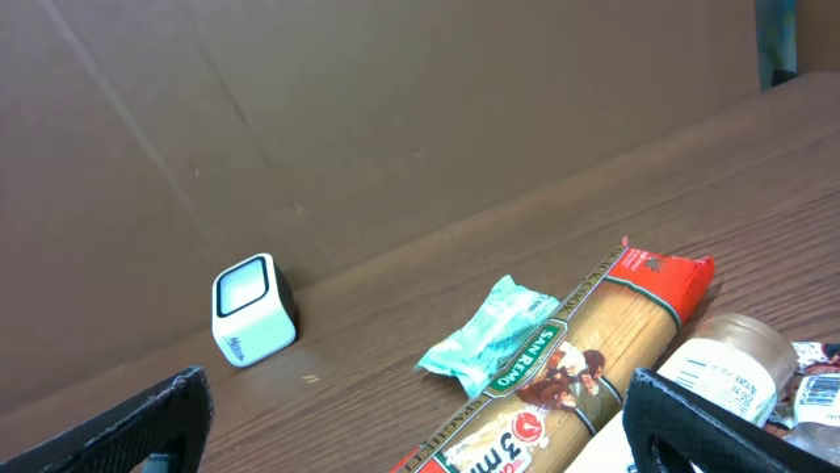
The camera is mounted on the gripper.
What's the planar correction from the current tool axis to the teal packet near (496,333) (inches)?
2.6 to the right, 6.0 down
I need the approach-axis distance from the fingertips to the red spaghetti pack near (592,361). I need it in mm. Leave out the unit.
144
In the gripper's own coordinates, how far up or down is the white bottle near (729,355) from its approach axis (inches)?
3.3 down
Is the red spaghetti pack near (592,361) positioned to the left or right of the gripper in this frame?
right
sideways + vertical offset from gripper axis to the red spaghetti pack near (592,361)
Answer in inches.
4.4 to the right, 4.6 down
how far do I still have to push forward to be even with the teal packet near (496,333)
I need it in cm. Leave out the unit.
22.0
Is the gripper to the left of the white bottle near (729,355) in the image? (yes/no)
yes
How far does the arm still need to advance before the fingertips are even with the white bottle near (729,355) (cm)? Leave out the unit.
11.0
